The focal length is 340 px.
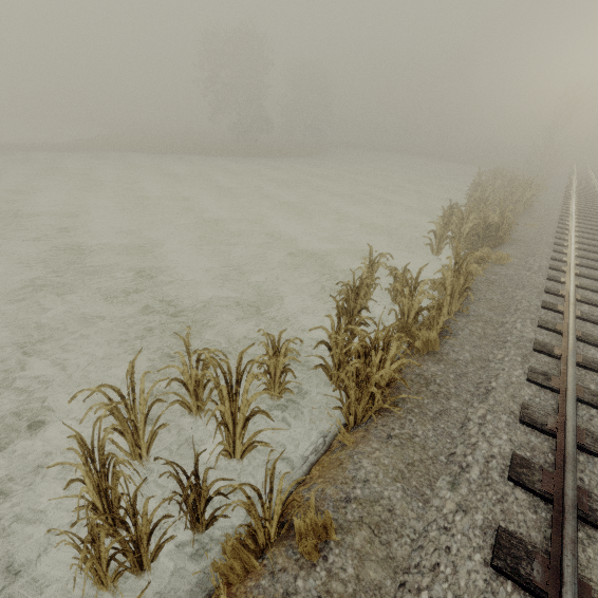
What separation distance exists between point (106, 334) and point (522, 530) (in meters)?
7.17

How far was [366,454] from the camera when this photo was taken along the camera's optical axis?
4.01 m

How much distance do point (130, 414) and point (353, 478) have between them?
2.63 m

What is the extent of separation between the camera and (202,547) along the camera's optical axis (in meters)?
3.73

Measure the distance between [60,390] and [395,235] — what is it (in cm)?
1275

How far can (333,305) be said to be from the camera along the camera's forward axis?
8641 mm

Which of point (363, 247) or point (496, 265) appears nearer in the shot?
point (496, 265)

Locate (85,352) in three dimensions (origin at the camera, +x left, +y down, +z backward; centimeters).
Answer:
(399, 99, -637)

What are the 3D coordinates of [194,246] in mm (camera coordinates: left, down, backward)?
(3591, -1824, -11634)

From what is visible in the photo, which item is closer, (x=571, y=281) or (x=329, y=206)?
(x=571, y=281)

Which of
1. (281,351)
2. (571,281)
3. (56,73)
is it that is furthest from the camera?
(56,73)

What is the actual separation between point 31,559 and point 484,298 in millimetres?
8656

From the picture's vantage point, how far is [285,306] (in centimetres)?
841

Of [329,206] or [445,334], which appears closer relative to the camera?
[445,334]

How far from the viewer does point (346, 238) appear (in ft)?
44.8

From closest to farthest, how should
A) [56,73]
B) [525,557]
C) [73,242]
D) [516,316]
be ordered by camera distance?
[525,557] → [516,316] → [73,242] → [56,73]

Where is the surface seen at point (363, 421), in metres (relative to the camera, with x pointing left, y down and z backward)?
(-0.89, 1.66, -4.67)

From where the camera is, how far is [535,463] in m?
3.77

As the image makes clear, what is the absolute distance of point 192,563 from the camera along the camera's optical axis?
360 cm

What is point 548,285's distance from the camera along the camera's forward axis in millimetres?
8315
